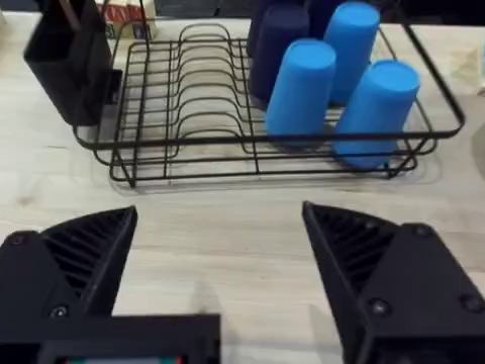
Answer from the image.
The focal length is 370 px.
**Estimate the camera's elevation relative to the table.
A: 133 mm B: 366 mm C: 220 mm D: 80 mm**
B

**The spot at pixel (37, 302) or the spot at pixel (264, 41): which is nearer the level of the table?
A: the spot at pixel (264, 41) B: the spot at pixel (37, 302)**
A

